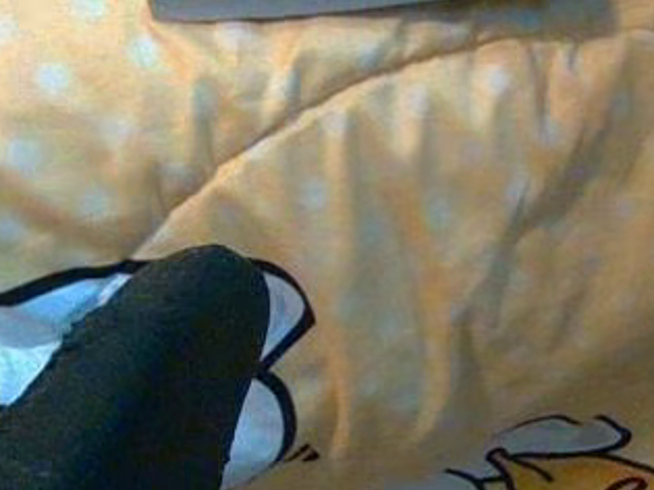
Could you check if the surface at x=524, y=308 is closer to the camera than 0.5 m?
Yes.
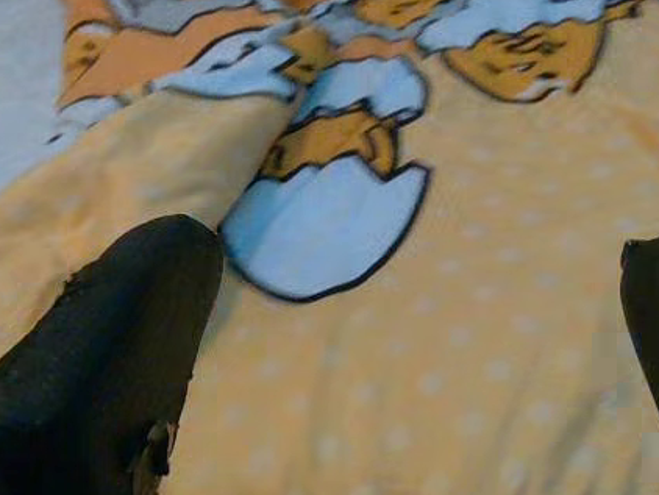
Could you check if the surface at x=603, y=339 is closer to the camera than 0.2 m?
No.
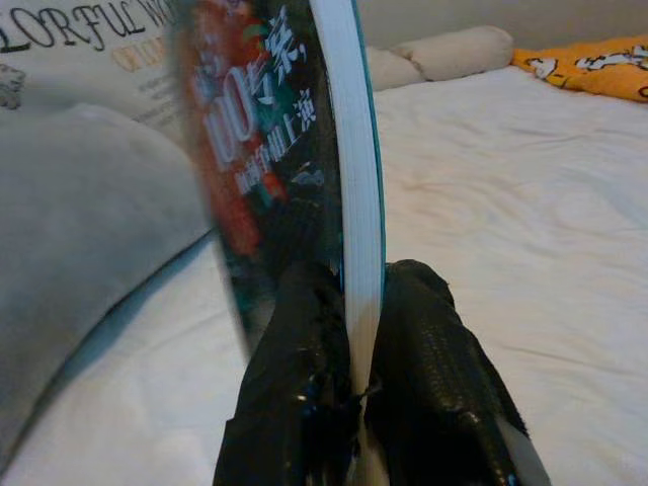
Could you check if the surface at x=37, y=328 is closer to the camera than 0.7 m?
Yes.
